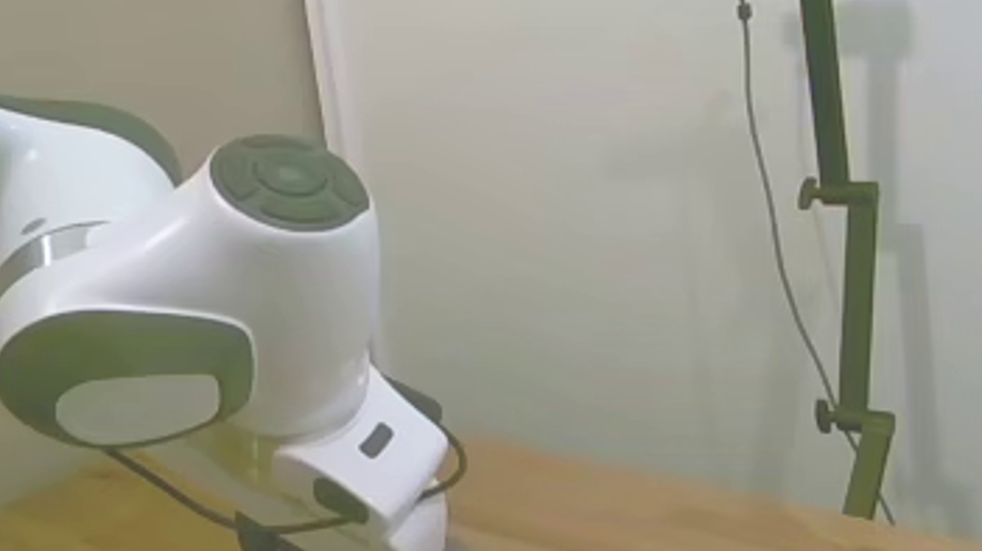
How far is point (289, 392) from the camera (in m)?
0.52
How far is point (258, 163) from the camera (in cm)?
47.7
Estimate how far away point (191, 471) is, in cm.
64.5
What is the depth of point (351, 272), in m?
0.48
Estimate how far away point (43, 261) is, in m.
0.47
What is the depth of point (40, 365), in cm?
45.2
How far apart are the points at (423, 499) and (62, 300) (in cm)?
22.4
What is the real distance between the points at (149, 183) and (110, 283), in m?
0.08
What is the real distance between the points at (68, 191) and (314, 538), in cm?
24.3
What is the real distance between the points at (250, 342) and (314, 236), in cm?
5.8
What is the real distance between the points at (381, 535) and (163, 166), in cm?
21.9
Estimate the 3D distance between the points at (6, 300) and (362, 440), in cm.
18.7
